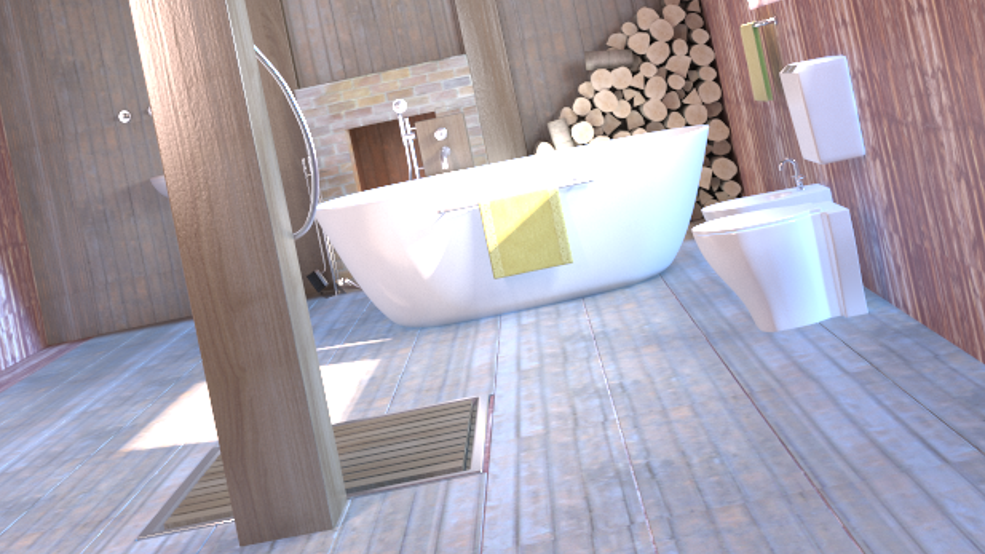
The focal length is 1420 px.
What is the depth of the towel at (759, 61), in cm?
648.2
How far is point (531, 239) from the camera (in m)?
6.397
